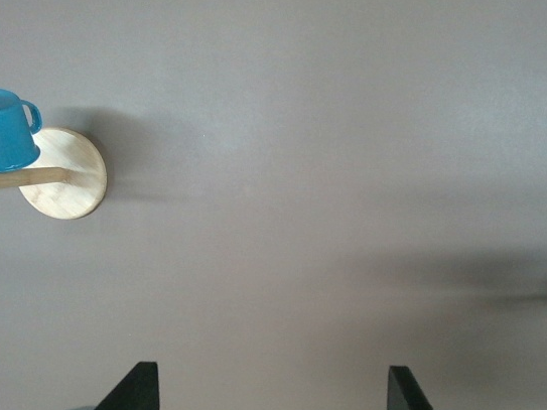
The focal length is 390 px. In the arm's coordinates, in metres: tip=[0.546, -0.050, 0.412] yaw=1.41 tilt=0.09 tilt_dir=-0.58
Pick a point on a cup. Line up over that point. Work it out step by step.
Cup: at (5, 147)
Spot straight below the gripper: (301, 233)
Offset right in the image: about -0.315 m
Offset up in the image: about 0.121 m
Image right, in the arm's axes = (cos(yaw), sin(yaw)) = (cos(1.41), sin(1.41)) = (0.160, 0.987)
Image up, in the arm's axes = (-sin(yaw), cos(yaw)) = (-0.987, 0.160)
Move = offset right * image right + offset up * image up = -0.315 * (0.160, 0.987) + 0.121 * (-0.987, 0.160) = (-0.170, -0.292) m
Goal = tip + move = (0.546, -0.050) + (-0.170, -0.292) = (0.376, -0.342) m
Length of the move = sqrt((-0.170)^2 + (-0.292)^2) = 0.338 m
Lined up to begin with (within 0.02 m)? 0.338 >= 0.02, so no
